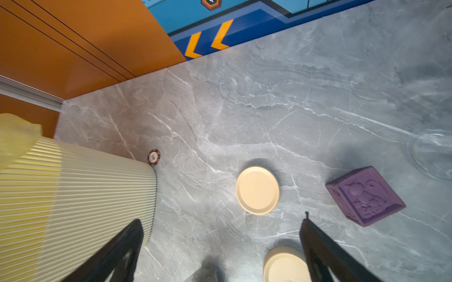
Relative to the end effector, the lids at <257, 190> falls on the right.
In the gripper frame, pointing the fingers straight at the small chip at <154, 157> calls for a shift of 17.9 cm left and 14.0 cm down.
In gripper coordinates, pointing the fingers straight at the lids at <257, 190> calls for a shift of 6.5 cm right and 12.3 cm down.
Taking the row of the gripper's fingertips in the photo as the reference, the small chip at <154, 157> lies above it.
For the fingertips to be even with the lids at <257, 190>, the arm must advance 15.8 cm.
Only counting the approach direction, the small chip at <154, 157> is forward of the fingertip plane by 28.6 cm.
